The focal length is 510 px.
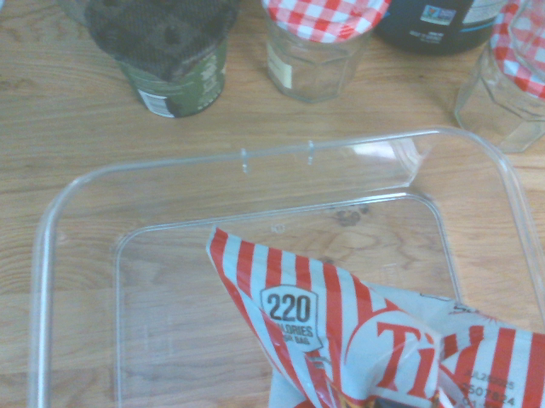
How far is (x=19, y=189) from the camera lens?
1.196 ft

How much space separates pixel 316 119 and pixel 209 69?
9.1cm

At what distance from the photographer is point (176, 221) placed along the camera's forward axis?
0.36 meters

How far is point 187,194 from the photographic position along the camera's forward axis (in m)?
0.36

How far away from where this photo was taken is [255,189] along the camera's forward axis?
0.36 metres

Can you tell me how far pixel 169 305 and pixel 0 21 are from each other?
0.26m

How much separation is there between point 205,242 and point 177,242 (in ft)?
0.06

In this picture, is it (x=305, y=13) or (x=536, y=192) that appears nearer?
(x=305, y=13)

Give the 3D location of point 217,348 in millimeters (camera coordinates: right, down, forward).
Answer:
(-35, 93, 334)

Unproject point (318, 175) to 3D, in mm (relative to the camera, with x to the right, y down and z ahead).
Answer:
(32, -20, 347)

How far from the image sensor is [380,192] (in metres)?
0.37

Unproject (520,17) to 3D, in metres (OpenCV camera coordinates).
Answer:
(0.140, -0.106, 0.293)

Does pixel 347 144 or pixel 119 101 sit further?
pixel 119 101

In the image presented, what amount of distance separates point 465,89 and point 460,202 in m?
0.08

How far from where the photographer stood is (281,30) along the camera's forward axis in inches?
12.76

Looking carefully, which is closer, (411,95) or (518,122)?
(518,122)

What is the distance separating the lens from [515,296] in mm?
325

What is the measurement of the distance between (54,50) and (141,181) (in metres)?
0.16

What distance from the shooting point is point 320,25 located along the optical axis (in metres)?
0.31

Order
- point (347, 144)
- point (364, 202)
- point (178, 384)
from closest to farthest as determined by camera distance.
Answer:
point (347, 144) → point (178, 384) → point (364, 202)

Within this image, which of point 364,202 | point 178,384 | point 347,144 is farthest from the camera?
point 364,202

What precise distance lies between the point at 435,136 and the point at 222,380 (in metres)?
0.20

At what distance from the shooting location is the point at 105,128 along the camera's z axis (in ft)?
1.25
